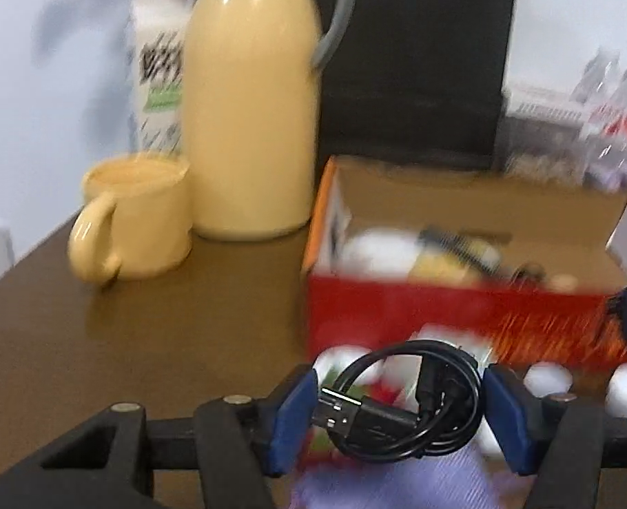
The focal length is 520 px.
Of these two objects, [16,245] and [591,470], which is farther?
[16,245]

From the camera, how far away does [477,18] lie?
513 mm

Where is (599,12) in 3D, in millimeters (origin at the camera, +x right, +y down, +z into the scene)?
(382, -341, 573)

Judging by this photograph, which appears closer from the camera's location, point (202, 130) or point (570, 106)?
point (202, 130)

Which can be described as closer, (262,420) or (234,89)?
(262,420)

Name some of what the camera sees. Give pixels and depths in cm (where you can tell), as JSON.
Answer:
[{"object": "black paper bag", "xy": [425, 43], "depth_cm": 54.1}, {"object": "open red cardboard box", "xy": [461, 306], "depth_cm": 28.9}, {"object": "coiled black USB cable", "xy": [405, 406]}, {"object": "yellow mug", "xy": [136, 226], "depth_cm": 40.0}, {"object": "purple cloth bag", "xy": [397, 491], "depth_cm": 22.5}, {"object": "yellow jug", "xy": [253, 112], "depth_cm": 44.3}]

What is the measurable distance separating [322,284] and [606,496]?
19.8 cm

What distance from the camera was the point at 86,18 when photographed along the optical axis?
0.680 metres

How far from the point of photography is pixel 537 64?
62.3 centimetres

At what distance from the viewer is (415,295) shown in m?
0.288

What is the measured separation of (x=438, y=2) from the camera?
0.518m

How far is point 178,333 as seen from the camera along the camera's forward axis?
35.1 cm

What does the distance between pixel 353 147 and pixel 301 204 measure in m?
0.137

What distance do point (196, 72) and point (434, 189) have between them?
253 mm

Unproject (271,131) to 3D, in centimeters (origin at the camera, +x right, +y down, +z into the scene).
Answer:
(-4.0, -11.0, 45.5)

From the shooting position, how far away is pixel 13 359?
310mm

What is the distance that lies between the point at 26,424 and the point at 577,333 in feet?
1.129

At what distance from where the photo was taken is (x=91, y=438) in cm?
9.0
